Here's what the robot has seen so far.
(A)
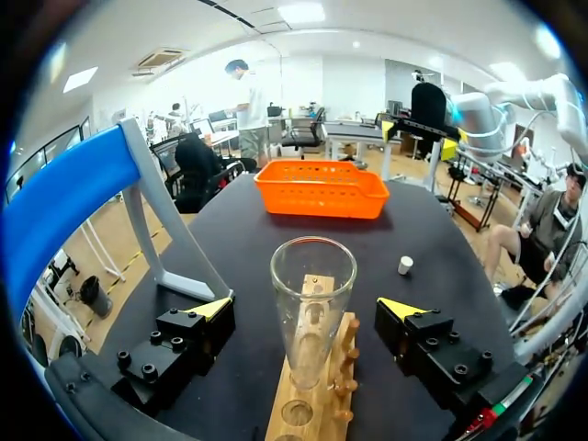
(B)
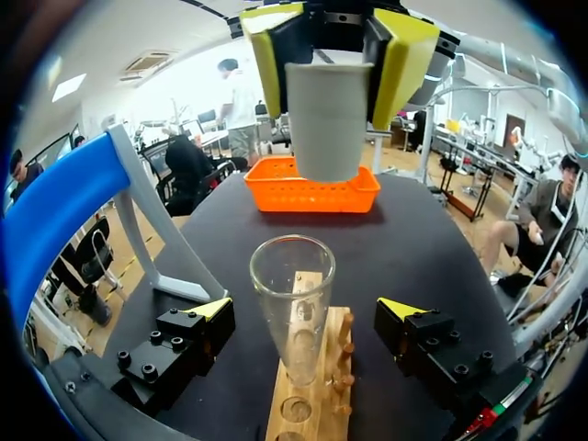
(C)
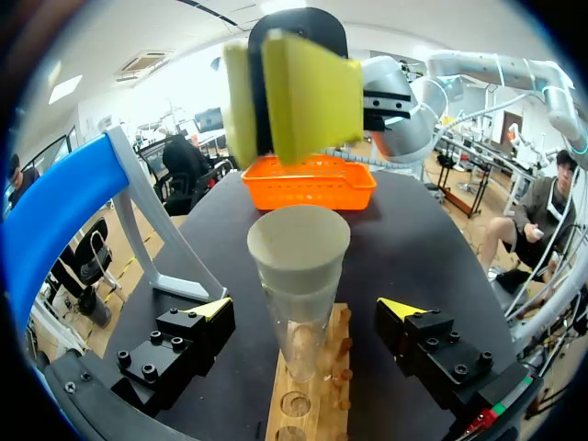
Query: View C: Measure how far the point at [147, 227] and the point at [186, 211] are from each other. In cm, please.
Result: 134.4 cm.
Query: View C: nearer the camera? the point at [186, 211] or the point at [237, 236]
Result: The point at [237, 236].
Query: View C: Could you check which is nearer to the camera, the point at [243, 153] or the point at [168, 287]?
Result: The point at [243, 153].
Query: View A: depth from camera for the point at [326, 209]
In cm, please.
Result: 42.4 cm.
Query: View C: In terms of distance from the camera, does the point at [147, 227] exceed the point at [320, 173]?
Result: Yes.
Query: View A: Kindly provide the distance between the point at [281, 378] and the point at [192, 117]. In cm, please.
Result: 365.5 cm.
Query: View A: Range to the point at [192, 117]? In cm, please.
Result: 251.5 cm.
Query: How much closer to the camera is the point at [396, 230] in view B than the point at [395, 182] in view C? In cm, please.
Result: 17.8 cm.
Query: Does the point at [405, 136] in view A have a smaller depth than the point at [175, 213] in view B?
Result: No.
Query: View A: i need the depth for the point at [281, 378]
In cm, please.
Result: 12.1 cm.
